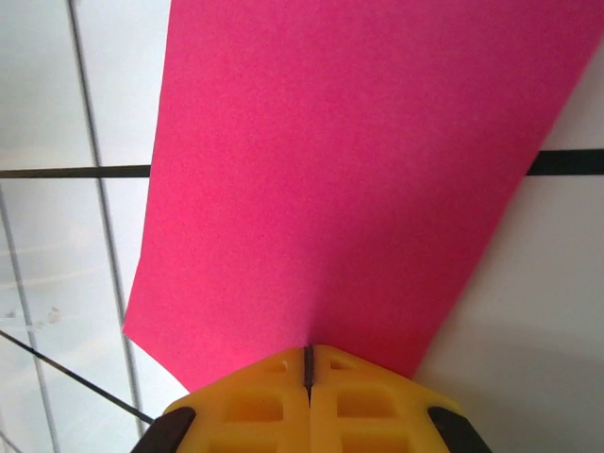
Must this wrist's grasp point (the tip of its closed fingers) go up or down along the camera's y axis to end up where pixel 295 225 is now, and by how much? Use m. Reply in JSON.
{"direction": "up", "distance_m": 0.036}

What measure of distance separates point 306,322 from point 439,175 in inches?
1.86

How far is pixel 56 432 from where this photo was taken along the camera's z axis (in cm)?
21.8

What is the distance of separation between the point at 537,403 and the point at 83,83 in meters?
0.156

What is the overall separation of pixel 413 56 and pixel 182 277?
3.50 inches

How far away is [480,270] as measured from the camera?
68mm

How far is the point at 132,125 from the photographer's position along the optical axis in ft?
0.384

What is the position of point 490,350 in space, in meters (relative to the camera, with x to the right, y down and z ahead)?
(0.036, 0.023, 0.071)

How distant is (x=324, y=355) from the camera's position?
0.273ft

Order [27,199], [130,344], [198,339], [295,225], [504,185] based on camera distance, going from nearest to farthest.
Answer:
[504,185] → [295,225] → [198,339] → [130,344] → [27,199]

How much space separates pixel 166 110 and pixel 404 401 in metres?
0.093

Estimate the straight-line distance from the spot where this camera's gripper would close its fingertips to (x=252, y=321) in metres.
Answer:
0.021

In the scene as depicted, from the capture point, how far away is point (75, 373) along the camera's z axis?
0.603ft

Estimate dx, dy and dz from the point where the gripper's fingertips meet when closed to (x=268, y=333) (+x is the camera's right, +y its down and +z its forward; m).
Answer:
(-0.011, -0.007, 0.007)

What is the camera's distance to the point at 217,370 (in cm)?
11.6

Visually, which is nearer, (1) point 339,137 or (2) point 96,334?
(1) point 339,137

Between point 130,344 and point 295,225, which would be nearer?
point 295,225

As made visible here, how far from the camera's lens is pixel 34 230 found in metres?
0.176

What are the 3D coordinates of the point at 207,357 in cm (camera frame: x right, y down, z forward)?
(-3.0, 4.0, 11.8)

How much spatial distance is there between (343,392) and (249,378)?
1.9 centimetres

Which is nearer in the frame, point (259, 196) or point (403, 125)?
point (403, 125)

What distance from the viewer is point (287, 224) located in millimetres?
89

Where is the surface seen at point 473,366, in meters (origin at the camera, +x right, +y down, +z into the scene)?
(0.034, 0.027, 0.073)

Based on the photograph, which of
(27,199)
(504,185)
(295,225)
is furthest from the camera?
(27,199)

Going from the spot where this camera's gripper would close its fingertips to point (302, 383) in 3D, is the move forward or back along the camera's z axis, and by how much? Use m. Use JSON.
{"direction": "back", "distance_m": 0.022}

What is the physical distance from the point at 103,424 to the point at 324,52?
193 mm

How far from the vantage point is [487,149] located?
63 millimetres
